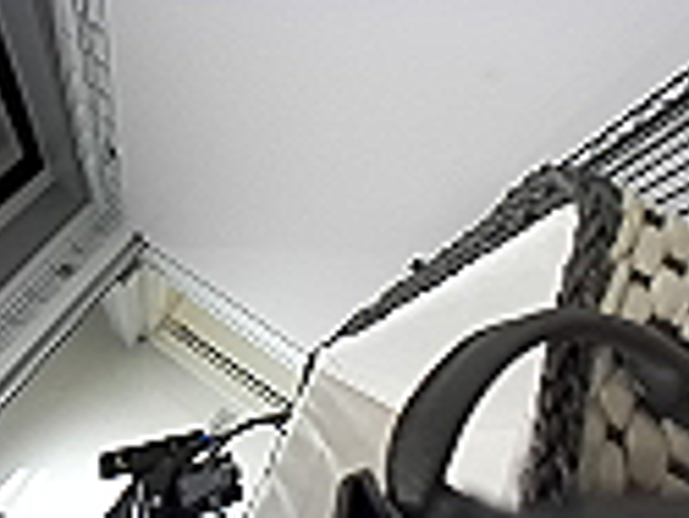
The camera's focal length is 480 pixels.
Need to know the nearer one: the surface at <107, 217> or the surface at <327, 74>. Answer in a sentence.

The surface at <327, 74> is closer to the camera.

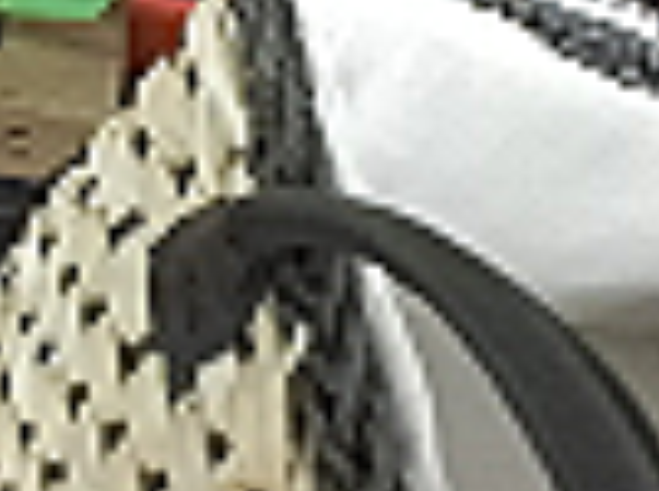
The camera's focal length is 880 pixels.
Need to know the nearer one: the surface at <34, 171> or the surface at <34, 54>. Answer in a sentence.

The surface at <34, 54> is closer to the camera.

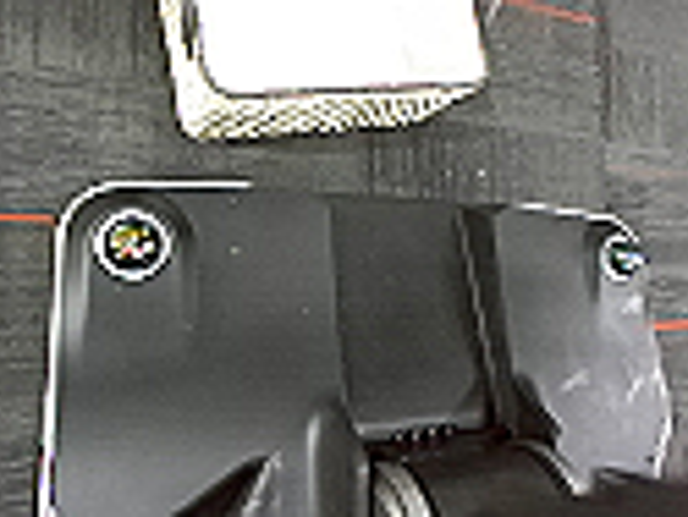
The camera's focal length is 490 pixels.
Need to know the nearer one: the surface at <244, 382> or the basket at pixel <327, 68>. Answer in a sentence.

The surface at <244, 382> is closer to the camera.

